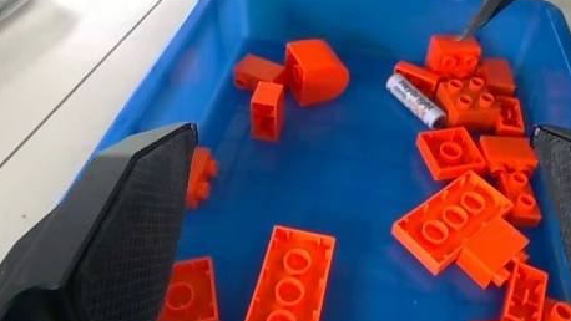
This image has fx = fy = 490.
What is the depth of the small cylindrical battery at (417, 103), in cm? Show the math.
True size ~ 4.6 cm
Opposite edges: (389, 78), (443, 125)
Size in the image = sqrt((443 - 389)**2 + (125 - 78)**2) = 72 px
Depth = focal length * true size / size in the image = 490 * 4.6 / 72 = 31.3 cm
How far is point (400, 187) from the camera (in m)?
0.270
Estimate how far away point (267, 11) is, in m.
0.358
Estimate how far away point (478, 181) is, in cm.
26.0
